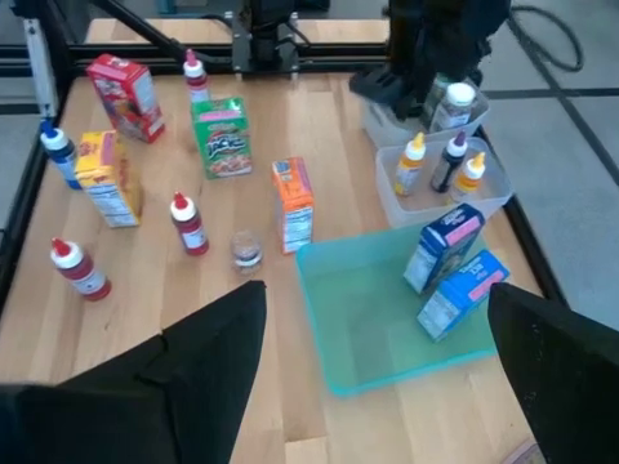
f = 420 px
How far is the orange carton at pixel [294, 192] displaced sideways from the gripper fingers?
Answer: left: 69 mm
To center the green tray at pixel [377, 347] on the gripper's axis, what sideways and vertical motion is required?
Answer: right: 33 mm / down: 274 mm
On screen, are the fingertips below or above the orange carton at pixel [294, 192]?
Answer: below
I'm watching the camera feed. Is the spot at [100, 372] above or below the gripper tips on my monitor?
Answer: below
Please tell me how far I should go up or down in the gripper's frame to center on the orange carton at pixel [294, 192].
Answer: down: 81 mm
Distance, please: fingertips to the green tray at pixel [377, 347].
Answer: 448 mm
